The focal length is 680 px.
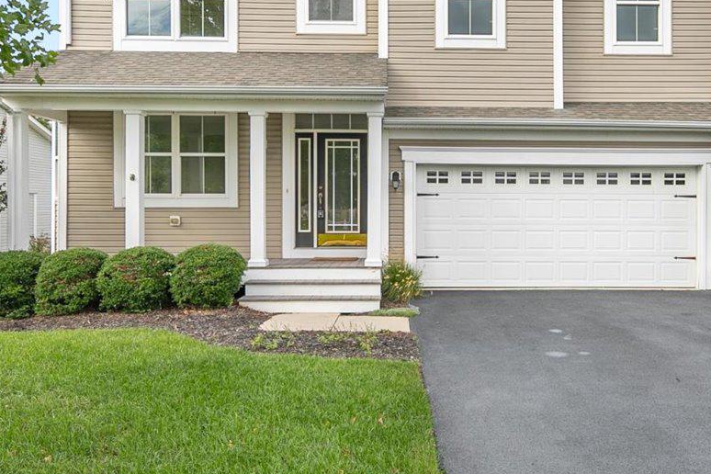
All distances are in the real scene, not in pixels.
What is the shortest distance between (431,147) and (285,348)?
4774mm

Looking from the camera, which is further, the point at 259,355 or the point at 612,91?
the point at 612,91

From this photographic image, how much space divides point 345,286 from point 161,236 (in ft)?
11.6

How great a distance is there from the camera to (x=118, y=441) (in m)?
4.92

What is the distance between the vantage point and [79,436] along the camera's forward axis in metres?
5.02

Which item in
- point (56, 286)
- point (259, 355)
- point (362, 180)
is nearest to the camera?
point (259, 355)

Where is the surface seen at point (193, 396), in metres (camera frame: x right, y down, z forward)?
(-1.27, 1.23, 5.85)

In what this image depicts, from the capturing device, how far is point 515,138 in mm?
11021

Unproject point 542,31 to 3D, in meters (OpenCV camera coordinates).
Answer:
(3.23, -3.55, 11.07)

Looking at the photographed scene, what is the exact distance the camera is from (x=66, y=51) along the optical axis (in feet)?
38.0

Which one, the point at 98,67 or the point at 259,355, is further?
the point at 98,67

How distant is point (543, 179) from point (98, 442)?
8288 millimetres

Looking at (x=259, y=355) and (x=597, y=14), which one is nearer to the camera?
(x=259, y=355)

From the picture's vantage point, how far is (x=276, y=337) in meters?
8.18

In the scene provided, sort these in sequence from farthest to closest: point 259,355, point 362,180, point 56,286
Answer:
point 362,180, point 56,286, point 259,355

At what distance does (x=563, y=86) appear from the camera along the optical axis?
11.3m

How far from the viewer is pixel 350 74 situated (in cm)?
1058

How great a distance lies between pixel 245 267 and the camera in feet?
33.7

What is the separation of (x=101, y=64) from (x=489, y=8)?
21.1 ft

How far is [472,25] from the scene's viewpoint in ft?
36.5

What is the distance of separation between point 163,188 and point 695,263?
29.9 ft

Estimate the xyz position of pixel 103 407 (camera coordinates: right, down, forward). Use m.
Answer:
(-1.88, 1.23, 5.58)

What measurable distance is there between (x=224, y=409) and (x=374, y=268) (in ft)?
16.8
